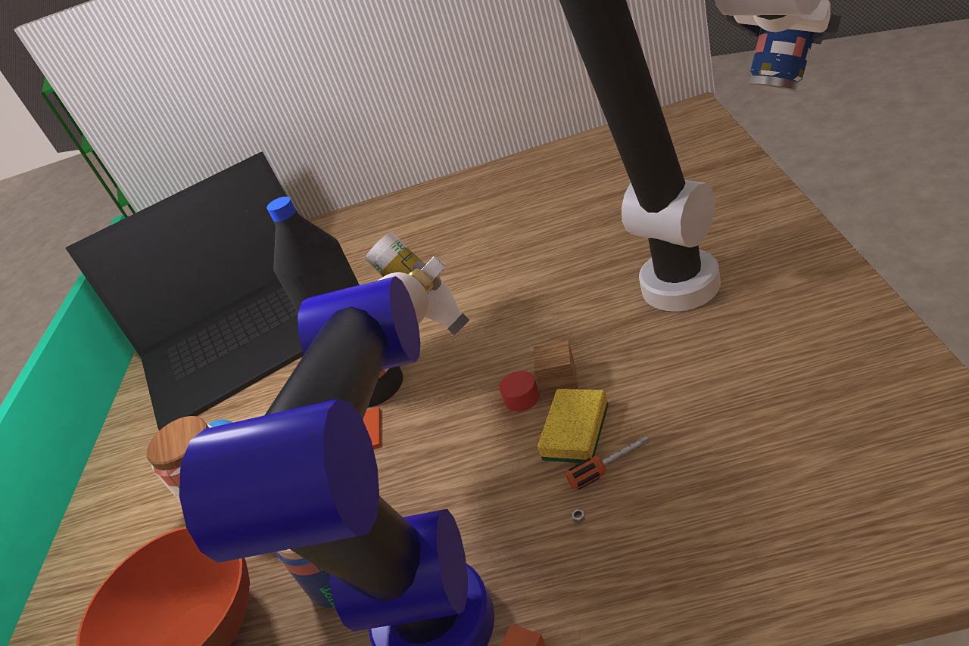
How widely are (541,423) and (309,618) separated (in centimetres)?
34.8

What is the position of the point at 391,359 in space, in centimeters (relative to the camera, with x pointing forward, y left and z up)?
(78.5, 9.7, -3.8)

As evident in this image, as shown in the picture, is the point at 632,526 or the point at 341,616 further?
the point at 632,526

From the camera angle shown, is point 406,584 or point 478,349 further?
point 478,349

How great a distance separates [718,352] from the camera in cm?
94.9

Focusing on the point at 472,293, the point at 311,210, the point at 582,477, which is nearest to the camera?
the point at 582,477

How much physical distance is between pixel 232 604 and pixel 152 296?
706mm

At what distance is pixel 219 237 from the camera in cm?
132.4

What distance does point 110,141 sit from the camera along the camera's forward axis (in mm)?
1442

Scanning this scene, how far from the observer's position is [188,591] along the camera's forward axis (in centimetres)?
88.3

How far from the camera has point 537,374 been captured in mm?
954

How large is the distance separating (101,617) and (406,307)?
476 mm

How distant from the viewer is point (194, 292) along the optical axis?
1.33 meters

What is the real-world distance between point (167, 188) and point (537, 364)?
945 millimetres

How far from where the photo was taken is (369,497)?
1.744 ft

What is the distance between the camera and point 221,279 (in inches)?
52.84

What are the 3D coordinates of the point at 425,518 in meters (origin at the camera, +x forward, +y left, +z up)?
(0.688, 0.053, -0.177)
